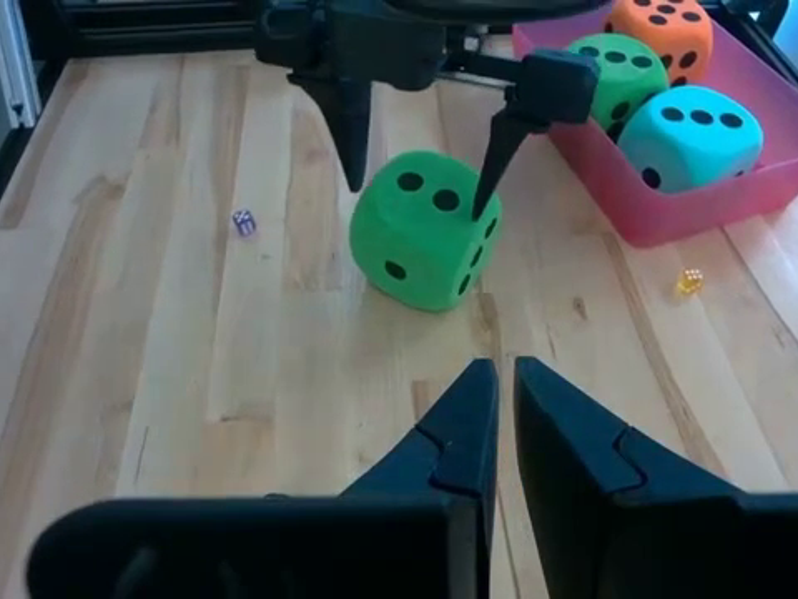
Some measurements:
An arm moving in from the image's left side grabs the first object it reaches horizontally. Which is it, the bright green die at (419, 242) or the teal die at (692, 138)? Answer in JSON.
Answer:
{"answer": "the bright green die"}
Cropping away the half of the image with the orange die at (685, 40), which half would be kept, right or left? Answer in JSON.
Answer:
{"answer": "left"}
Seen from the camera, does reaching the bright green die at (419, 242) from its left put the hand between the teal die at (692, 138) and the bright green die at (419, 242)? Answer in JSON.
Answer:
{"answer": "no"}
Suppose the image is cut down the middle and the two halves trade places. Would the part of the pink tray at (655, 217) then sit in the left-hand half? Answer in JSON.
Answer:
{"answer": "yes"}
If you read the photo like a line of English text, does the orange die at (685, 40) come before or after the middle? Answer in JSON.
Answer:
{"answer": "after"}
Scanning this photo from bottom to top, which of the bright green die at (419, 242) or the orange die at (685, 40) do you reach last? Answer in JSON.
Answer:
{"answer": "the orange die"}
